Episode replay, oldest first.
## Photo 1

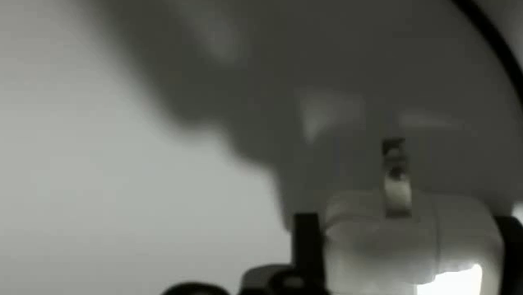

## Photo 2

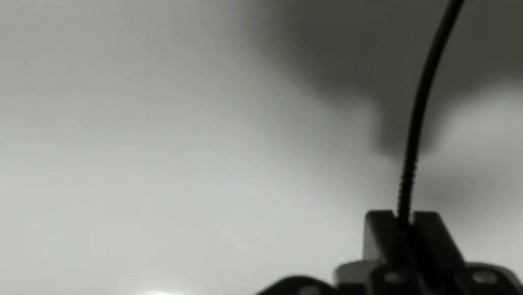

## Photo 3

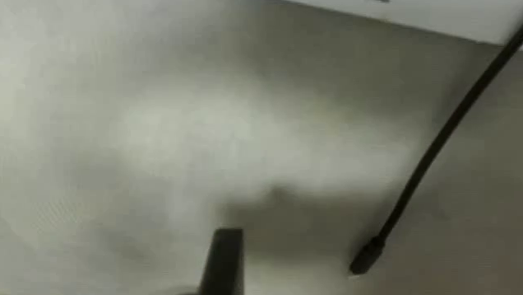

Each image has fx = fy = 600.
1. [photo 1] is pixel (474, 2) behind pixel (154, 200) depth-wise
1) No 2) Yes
1) No
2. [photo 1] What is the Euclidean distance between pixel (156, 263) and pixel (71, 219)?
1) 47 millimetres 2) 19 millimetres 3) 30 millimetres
3) 30 millimetres
